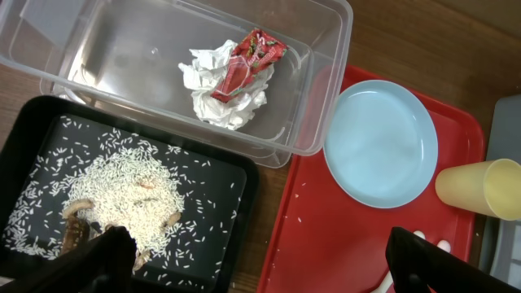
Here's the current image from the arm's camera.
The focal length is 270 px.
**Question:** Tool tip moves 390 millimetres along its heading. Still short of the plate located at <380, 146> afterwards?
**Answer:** No

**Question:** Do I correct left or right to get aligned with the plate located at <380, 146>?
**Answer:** Right

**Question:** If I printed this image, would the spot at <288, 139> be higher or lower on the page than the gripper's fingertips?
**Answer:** Higher

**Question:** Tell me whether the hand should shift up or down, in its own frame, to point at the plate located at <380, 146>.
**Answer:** Down

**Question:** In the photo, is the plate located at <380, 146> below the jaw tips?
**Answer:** No

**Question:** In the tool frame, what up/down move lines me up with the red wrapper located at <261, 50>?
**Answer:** 1.3 inches up

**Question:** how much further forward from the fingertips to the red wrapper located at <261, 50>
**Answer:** 12.0 inches

